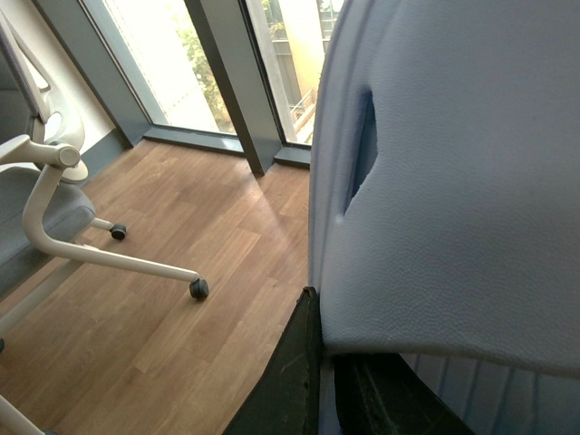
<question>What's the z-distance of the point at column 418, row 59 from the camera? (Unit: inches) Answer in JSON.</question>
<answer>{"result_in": 2.7}</answer>
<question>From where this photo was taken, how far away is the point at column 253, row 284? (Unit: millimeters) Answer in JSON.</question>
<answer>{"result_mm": 949}</answer>
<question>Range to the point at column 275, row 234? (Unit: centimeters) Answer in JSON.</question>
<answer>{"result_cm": 106.2}</answer>
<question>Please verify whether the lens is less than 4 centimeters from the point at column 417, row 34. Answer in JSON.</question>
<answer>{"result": false}</answer>
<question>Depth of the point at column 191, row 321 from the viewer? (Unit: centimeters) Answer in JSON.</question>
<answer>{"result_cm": 90.9}</answer>
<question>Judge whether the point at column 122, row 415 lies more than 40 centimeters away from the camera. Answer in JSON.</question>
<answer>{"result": true}</answer>
